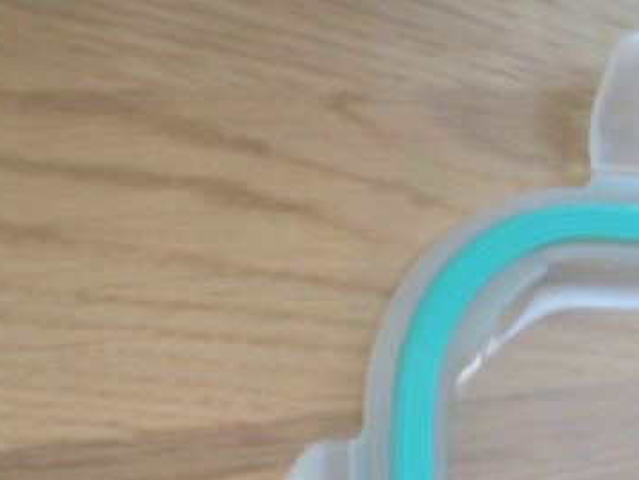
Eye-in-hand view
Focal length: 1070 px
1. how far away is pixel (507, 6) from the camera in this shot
Estimated at 0.185 m.
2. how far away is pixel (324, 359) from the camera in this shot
Estimated at 0.167 m.
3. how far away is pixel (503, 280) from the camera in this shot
Estimated at 0.179 m.
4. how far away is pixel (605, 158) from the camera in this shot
Estimated at 0.189 m.
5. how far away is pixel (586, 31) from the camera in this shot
Estimated at 0.190 m.
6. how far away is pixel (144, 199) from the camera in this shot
Estimated at 0.159 m.
